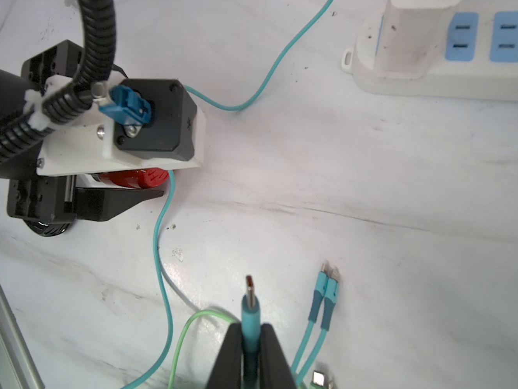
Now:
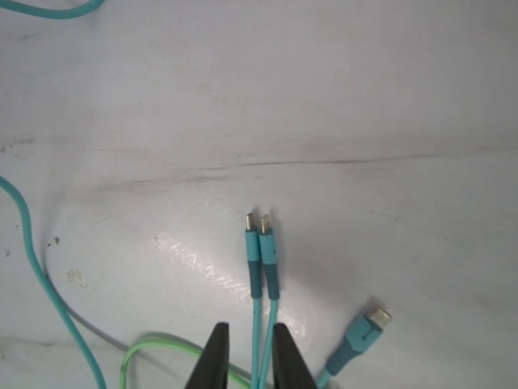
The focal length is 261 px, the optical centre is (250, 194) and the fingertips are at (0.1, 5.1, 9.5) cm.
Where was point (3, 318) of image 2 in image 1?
[116, 270]
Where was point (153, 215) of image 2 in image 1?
[241, 225]
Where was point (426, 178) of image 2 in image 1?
[420, 243]
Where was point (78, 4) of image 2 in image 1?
[234, 105]
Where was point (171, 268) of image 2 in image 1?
[244, 263]
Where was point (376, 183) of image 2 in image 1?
[388, 238]
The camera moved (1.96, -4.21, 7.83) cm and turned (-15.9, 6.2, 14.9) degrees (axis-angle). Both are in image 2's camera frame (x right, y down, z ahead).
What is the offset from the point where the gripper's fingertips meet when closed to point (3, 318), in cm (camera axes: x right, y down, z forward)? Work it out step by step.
In image 1: (116, 270)
Lens distortion: small
Corrected for the turn = (116, 270) rotated by (15.9, -6.2, -14.9) degrees = (103, 233)
Shift in x = 103 − 3 = 100 px
Pixels from centre = 103 − 250 = -147 px
Depth = (focal length × move right − pixels from centre × move ahead) ÷ shift = (261 × 1.96 − (-147) × 7.83) ÷ 100 = (511.56 − (-1151.01)) ÷ 100 = 1662.57 ÷ 100 = 16.6 cm
Right of the camera ≈ -15.7 cm
Down from the camera ≈ 7.4 cm
Offset = (right, down, depth) − fingertips = (-15.7, 7.4, 16.6) − (0.1, 5.1, 9.5) = (-15.8, 2.3, 7.1) cm
Between the fingers? no
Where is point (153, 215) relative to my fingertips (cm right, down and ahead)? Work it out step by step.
In image 1: (241, 225)
Lens distortion: small
Corrected for the turn = (241, 225) rotated by (15.9, -6.2, -14.9) degrees = (211, 158)
Shift in x = 211 − 153 = 58 px
Pixels from centre = 211 − 250 = -39 px
Depth = (focal length × move right − pixels from centre × move ahead) ÷ shift = (261 × 1.96 − (-39) × 7.83) ÷ 58 = (511.56 − (-305.37)) ÷ 58 = 816.93 ÷ 58 = 14.1 cm
Right of the camera = (x − centre x) × depth ÷ focal length = (153 − 250) × 14.1 ÷ 261 = -5.2 cm
Down from the camera = (y − centre y) × depth ÷ focal length = (215 − 194) × 14.1 ÷ 261 = 1.1 cm
Offset = (right, down, depth) − fingertips = (-5.2, 1.1, 14.1) − (0.1, 5.1, 9.5) = (-5.3, -4.0, 4.6) cm
Between the fingers? no
